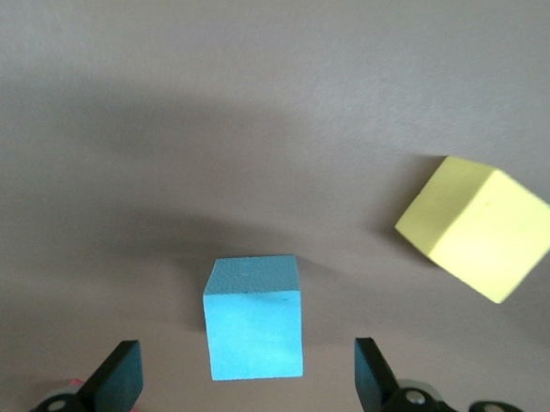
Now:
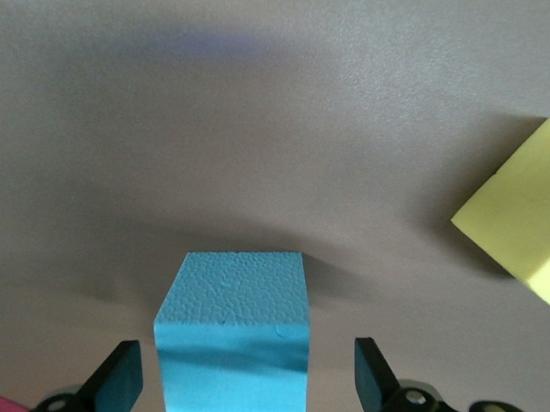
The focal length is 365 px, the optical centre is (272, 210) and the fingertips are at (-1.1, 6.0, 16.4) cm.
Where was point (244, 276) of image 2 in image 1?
[256, 269]
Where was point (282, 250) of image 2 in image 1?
[281, 254]
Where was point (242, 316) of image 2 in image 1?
[257, 289]
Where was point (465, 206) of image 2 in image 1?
[403, 216]
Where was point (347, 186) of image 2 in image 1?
[322, 207]
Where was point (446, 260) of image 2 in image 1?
[395, 255]
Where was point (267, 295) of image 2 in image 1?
[273, 278]
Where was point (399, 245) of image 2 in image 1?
[362, 246]
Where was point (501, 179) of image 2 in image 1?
[422, 197]
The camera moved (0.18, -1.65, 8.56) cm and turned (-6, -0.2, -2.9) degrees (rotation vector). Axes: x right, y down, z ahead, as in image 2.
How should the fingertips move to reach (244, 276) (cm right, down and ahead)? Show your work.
Match in image 1: (256, 269)
Lens distortion: small
With the camera's turn undone = (256, 269) rotated by (6, 0.2, 2.9) degrees = (255, 229)
Parallax in y = 229 − 276 = -47 px
Pixels from centre = 229 − 210 = 19 px
Depth = (focal length × move down − pixels from centre × move ahead) ÷ parallax = (365 × (-1.65) − 19 × 8.56) ÷ (-47) = (-602.25 − 162.64) ÷ (-47) = -764.89 ÷ (-47) = 16.3 cm
Right of the camera = (x − centre x) × depth ÷ focal length = (244 − 272) × 16.3 ÷ 365 = -1.3 cm
Down from the camera = (y − centre y) × depth ÷ focal length = (276 − 210) × 16.3 ÷ 365 = 2.9 cm
Offset = (right, down, depth) − fingertips = (-1.3, 2.9, 16.3) − (-1.1, 6.0, 16.4) = (-0.2, -3.1, -0.1) cm
Would closing now pinch that exact spot? no
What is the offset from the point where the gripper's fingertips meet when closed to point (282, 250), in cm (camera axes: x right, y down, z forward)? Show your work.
Match in image 1: (281, 254)
Lens distortion: small
With the camera's turn undone = (281, 254) rotated by (6, 0.2, 2.9) degrees = (281, 216)
Parallax in y = 216 − 250 = -34 px
Pixels from centre = 216 − 210 = 6 px
Depth = (focal length × move down − pixels from centre × move ahead) ÷ parallax = (365 × (-1.65) − 6 × 8.56) ÷ (-34) = (-602.25 − 51.36) ÷ (-34) = -653.61 ÷ (-34) = 19.2 cm
Right of the camera = (x − centre x) × depth ÷ focal length = (282 − 272) × 19.2 ÷ 365 = 0.5 cm
Down from the camera = (y − centre y) × depth ÷ focal length = (250 − 210) × 19.2 ÷ 365 = 2.1 cm
Offset = (right, down, depth) − fingertips = (0.5, 2.1, 19.2) − (-1.1, 6.0, 16.4) = (1.6, -3.9, 2.8) cm
Would closing now pinch that exact spot? no
